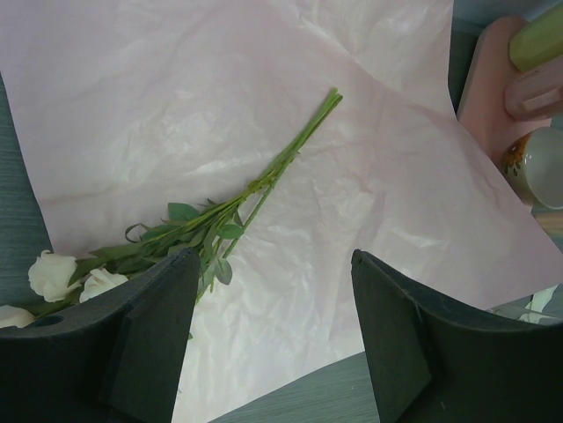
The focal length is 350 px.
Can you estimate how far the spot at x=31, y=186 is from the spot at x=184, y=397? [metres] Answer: 0.268 metres.
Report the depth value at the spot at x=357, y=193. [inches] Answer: 18.2 inches.
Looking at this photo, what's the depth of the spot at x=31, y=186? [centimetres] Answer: 33.9 centimetres.
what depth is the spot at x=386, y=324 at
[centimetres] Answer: 10.3 centimetres.
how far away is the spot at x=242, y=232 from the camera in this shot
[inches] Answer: 14.5 inches.
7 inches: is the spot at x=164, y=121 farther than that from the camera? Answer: Yes.
